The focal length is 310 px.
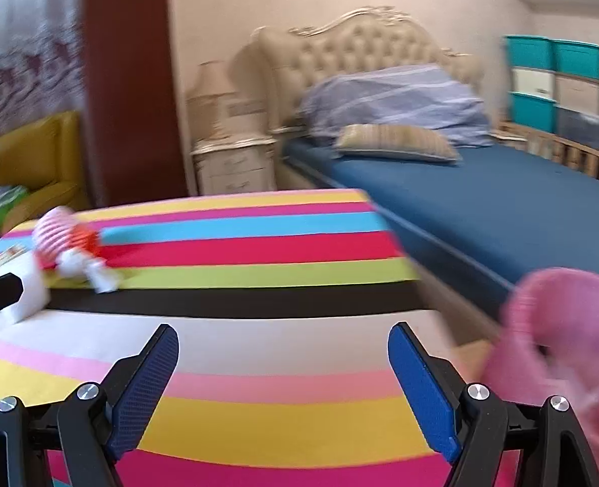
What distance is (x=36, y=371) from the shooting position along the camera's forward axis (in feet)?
0.582

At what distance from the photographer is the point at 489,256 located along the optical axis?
592 millimetres

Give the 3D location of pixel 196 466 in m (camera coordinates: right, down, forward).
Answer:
(-0.056, 0.125, 0.134)

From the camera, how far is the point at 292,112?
6.164 feet

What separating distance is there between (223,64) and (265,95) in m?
0.354

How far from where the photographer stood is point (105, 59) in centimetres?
62.3

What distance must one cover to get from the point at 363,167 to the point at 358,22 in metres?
1.414

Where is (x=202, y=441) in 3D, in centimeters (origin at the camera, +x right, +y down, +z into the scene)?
(-5.5, 11.7, 14.9)

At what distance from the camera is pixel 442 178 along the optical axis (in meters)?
1.013

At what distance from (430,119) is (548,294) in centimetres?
163.1

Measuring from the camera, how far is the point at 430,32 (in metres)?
2.014

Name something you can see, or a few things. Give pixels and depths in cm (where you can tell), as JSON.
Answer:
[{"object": "bed", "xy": [507, 198], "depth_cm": 84.2}, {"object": "counter", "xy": [281, 368], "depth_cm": 20.2}, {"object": "pink-lined bin", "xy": [585, 368]}]

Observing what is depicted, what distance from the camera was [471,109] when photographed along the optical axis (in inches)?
64.10

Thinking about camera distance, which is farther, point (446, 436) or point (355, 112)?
point (355, 112)

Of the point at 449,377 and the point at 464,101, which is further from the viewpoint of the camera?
the point at 464,101

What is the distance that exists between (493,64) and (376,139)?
2.392m

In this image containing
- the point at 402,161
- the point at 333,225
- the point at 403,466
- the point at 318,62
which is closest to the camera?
the point at 403,466

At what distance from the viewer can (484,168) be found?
1.176 meters
